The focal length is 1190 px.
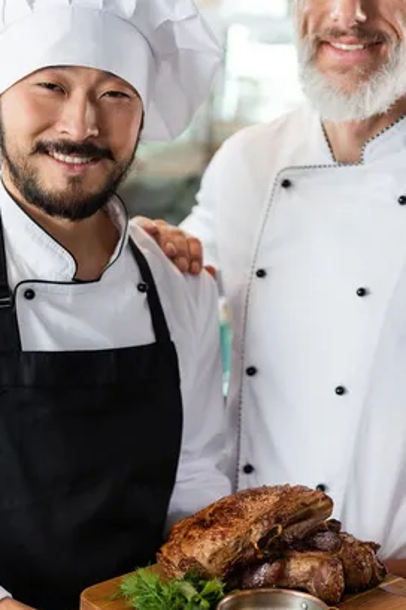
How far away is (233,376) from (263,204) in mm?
350

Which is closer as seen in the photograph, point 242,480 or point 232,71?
point 242,480

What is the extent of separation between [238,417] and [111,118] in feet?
2.30

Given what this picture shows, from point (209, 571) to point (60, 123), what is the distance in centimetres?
73

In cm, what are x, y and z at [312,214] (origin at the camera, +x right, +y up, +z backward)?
(21, 17, -227)

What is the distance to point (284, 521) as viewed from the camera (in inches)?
71.3

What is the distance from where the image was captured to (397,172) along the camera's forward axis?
7.27ft

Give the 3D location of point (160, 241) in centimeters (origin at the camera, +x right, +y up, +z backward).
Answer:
(-8, 12, -228)

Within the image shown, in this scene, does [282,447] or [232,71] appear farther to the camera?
[232,71]

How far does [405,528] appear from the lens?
7.23 feet

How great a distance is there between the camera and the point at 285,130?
2469 mm

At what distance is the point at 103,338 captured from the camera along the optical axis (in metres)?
2.01

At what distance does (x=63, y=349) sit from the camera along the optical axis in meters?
1.95

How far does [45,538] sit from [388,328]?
2.38 ft

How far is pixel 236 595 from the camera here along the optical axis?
65.1 inches

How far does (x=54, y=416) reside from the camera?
6.23 feet

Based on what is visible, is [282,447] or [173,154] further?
[173,154]

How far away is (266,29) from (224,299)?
67.7 inches

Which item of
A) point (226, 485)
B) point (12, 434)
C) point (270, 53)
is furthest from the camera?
point (270, 53)

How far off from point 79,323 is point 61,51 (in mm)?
440

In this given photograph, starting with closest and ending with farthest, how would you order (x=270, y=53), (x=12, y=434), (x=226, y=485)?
1. (x=12, y=434)
2. (x=226, y=485)
3. (x=270, y=53)

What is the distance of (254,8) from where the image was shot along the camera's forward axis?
3895 millimetres

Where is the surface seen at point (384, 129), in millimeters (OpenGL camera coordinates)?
(343, 332, -2250)
